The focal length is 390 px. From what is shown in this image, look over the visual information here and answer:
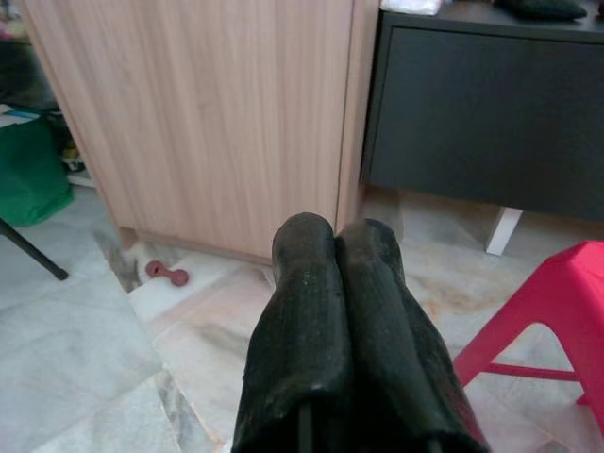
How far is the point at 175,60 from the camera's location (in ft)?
2.05

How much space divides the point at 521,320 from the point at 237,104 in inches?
20.64

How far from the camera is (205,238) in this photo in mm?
899

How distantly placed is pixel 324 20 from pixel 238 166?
310 mm

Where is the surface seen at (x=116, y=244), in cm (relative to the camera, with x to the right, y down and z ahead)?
(-49.5, 4.8, 102.8)

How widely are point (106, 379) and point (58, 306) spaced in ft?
0.81

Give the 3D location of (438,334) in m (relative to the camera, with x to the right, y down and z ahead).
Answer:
(0.024, 0.019, 0.069)

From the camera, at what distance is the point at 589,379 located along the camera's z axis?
1.116 ft

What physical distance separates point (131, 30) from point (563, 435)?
1.01 meters

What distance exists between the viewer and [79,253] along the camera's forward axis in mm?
1003

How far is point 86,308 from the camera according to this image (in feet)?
2.86

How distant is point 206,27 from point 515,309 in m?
0.58

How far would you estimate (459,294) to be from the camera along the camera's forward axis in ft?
2.98

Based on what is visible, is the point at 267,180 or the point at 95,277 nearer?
the point at 267,180

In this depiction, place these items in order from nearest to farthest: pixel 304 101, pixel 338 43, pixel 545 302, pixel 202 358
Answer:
pixel 545 302 < pixel 338 43 < pixel 304 101 < pixel 202 358

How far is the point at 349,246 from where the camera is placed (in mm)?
86

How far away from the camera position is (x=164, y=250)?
1013 millimetres

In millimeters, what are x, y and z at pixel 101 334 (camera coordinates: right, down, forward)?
(-429, 231, 823)

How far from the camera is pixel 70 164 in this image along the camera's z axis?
3.913ft

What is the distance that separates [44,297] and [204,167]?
51.4 cm

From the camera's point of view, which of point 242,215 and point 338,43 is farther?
point 242,215

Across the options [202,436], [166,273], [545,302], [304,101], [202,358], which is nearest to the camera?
[545,302]

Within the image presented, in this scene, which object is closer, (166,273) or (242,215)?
(242,215)
